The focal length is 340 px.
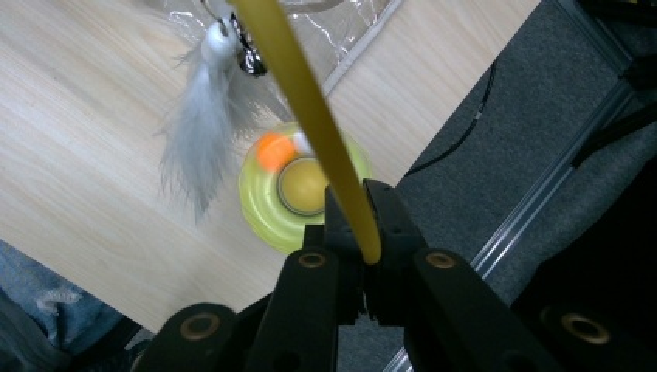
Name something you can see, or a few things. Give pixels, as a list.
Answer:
- yellow wand [310, 99]

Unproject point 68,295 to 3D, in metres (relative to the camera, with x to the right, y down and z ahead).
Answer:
(-0.273, 0.116, 0.352)

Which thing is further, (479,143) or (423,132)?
(479,143)

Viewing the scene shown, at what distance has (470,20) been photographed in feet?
1.261

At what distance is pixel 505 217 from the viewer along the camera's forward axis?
45.20 inches

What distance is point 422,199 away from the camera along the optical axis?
109.9cm

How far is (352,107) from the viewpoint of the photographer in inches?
14.54

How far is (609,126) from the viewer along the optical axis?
110.6cm

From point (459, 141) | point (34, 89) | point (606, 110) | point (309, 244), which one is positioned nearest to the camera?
point (309, 244)

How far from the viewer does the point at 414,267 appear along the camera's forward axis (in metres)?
0.071

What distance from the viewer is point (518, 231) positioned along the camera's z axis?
1160mm

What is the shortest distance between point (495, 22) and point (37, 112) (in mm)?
492

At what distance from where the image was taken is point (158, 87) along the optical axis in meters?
0.335

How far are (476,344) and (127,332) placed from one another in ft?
1.746

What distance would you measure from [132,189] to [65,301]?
14.2 cm

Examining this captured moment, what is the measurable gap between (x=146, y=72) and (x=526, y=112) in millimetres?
1163

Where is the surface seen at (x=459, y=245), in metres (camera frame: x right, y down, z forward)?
(0.444, 0.203, 1.136)

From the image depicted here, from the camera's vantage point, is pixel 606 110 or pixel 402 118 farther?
pixel 606 110
